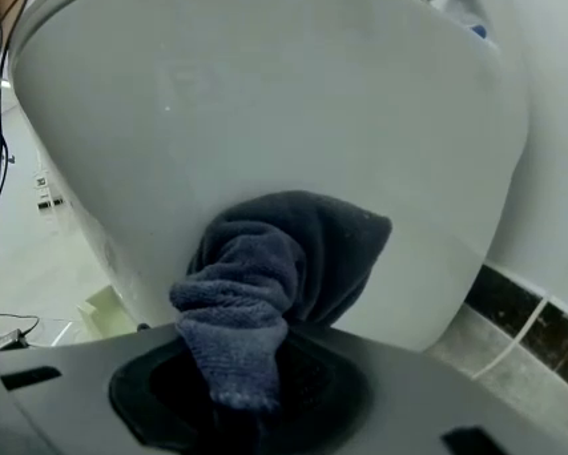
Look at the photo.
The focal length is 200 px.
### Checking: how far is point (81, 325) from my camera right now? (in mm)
Depth: 279 mm.

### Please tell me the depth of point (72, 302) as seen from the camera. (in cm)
About 33.1 cm.

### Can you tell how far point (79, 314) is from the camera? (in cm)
It's roughly 30.3 cm from the lens.

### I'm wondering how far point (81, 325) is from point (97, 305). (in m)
I'd say 0.149 m.

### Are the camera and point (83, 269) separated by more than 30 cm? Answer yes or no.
yes

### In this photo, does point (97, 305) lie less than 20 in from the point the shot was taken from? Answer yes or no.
yes

